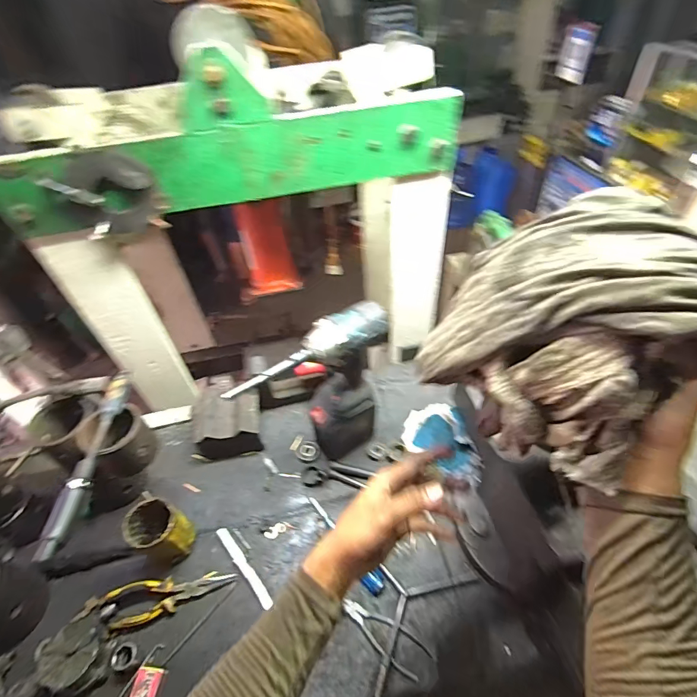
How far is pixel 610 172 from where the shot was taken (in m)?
1.508

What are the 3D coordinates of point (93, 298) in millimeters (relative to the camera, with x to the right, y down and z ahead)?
(-520, -102, 819)

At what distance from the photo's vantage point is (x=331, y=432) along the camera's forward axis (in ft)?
2.297

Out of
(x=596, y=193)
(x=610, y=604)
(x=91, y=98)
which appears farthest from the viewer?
(x=91, y=98)

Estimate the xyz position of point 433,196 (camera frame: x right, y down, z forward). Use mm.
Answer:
(167, -300, 794)

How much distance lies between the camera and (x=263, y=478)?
30.98 inches

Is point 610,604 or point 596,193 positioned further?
point 596,193

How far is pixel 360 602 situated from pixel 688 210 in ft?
2.559

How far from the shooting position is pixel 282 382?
872 mm

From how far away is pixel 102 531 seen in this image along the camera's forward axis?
76.1 centimetres

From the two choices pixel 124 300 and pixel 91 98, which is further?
pixel 124 300

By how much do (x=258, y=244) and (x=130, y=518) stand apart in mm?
611

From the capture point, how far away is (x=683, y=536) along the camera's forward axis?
0.283m

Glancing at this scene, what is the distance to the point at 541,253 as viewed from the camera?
31.8 centimetres

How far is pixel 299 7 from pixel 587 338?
0.930 meters

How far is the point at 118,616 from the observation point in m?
0.651

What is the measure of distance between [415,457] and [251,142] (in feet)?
1.790

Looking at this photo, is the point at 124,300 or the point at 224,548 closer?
the point at 224,548

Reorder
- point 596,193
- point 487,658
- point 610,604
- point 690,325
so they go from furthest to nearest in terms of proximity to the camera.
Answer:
point 487,658, point 596,193, point 610,604, point 690,325

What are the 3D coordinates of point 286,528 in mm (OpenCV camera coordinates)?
(-112, 323, 722)

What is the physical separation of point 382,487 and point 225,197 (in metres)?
0.559

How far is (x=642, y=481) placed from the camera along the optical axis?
11.59 inches

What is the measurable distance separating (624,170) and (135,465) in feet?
5.884
